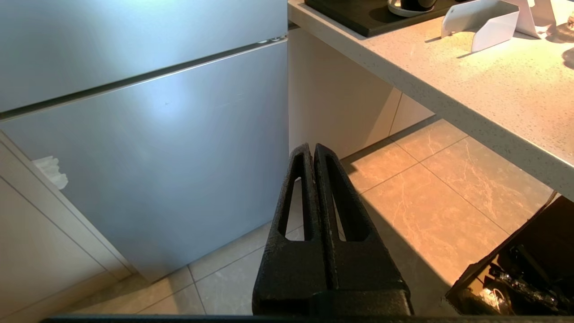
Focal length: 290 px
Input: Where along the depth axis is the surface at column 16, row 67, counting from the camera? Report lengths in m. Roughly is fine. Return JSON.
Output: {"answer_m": 0.49}
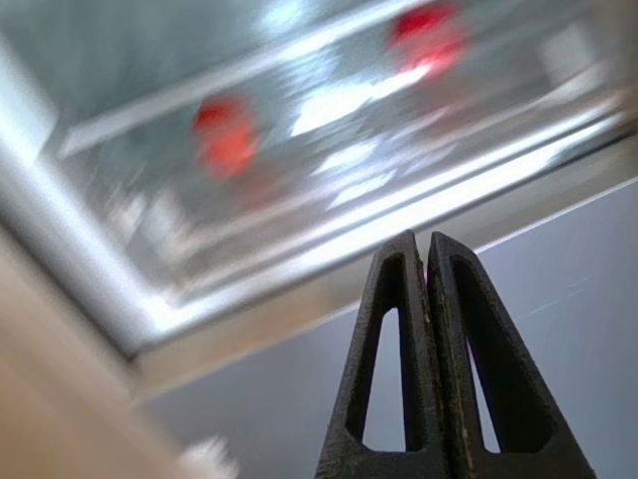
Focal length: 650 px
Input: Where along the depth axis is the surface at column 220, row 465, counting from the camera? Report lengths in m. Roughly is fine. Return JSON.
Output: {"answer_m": 0.71}
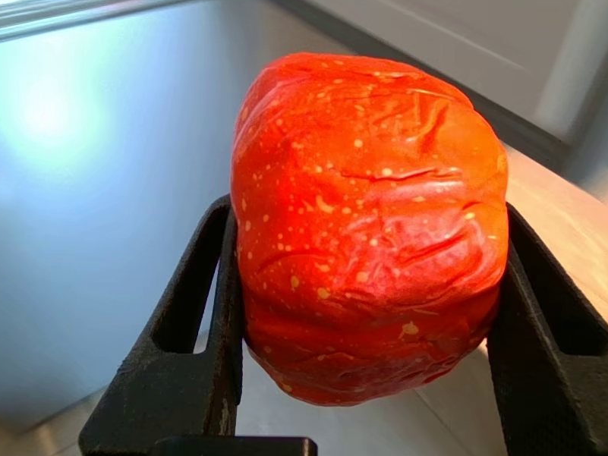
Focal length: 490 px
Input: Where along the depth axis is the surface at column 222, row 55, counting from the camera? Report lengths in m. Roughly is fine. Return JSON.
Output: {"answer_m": 0.73}
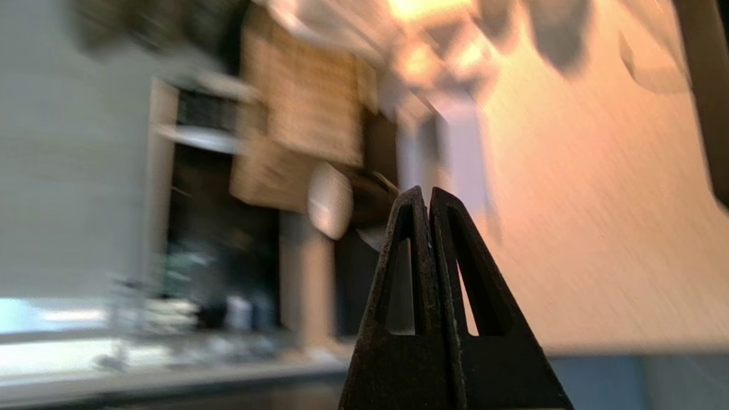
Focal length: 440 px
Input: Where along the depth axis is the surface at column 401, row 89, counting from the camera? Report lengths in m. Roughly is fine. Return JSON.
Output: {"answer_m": 0.66}
